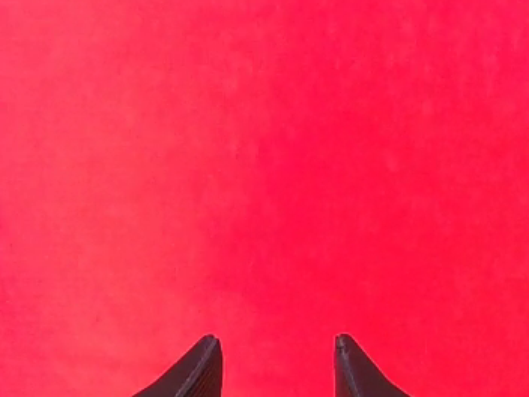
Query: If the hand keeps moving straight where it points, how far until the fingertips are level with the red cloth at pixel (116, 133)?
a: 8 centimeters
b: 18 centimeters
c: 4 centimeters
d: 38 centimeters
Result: b
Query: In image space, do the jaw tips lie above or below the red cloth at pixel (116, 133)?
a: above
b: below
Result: b
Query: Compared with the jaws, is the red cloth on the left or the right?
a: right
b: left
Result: b
